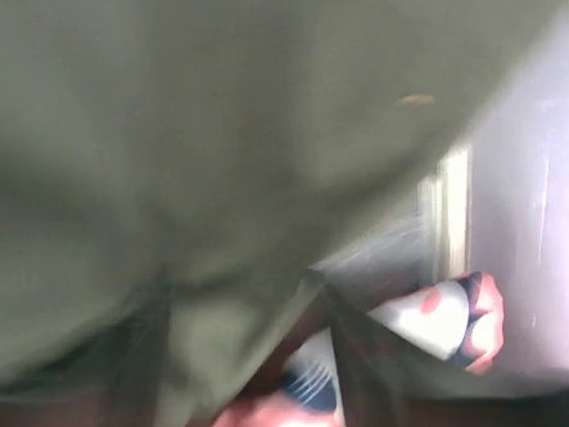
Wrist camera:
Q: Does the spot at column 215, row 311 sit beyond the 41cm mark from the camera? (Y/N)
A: N
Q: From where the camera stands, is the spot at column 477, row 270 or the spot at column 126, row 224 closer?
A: The spot at column 126, row 224
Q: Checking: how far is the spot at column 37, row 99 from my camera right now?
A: 15.7cm
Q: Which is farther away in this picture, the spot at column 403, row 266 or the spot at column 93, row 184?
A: The spot at column 403, row 266
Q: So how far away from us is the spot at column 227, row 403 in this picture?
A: 17.7cm
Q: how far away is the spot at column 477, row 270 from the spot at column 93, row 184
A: 16.2cm
